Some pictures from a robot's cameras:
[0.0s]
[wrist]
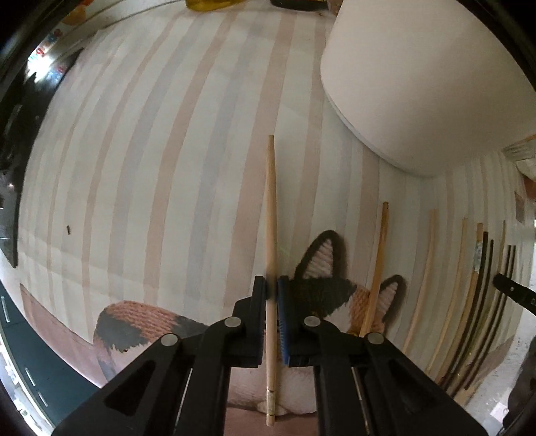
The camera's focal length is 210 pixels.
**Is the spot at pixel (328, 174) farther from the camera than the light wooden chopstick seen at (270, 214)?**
yes

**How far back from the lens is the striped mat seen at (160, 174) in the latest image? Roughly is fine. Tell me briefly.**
Close to 15 cm.

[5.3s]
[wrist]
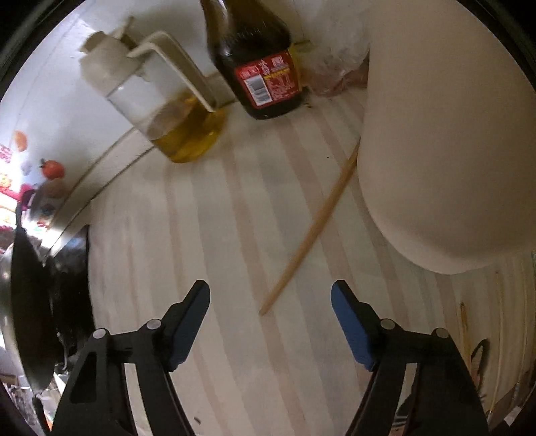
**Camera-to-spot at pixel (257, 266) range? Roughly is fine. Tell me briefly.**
Looks like 16 cm.

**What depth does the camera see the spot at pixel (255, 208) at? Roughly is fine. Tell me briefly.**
It's 18 cm away.

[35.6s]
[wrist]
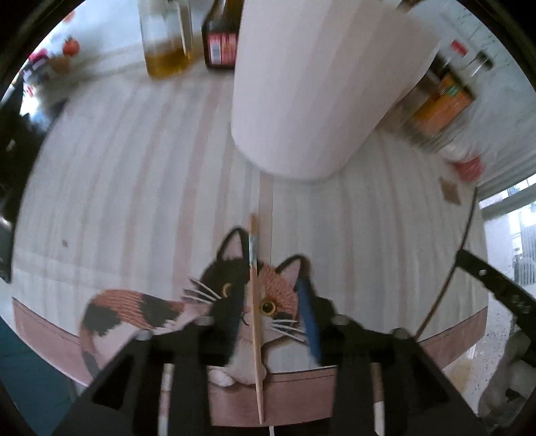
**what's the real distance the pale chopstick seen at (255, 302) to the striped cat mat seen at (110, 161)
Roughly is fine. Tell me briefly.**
About 26 cm.

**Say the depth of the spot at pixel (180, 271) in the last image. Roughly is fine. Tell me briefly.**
Close to 19 cm.

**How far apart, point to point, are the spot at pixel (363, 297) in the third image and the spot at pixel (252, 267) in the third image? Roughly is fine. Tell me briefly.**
About 14 cm apart.

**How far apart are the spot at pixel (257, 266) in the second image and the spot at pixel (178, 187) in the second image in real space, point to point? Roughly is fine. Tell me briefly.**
The distance is about 13 cm.

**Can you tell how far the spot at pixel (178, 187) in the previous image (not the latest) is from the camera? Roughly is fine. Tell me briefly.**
I'd estimate 21 cm.

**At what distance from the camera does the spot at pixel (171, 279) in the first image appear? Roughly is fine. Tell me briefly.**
Looks like 15 cm.

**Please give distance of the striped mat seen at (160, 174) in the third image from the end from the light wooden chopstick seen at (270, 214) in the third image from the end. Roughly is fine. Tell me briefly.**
They're about 10 cm apart.

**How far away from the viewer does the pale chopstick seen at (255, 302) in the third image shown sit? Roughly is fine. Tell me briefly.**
It's 20 cm away.

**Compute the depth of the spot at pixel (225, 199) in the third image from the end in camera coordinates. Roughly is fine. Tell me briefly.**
Estimated at 15 cm.

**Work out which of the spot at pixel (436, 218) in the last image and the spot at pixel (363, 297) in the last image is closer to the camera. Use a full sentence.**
The spot at pixel (363, 297) in the last image is closer to the camera.

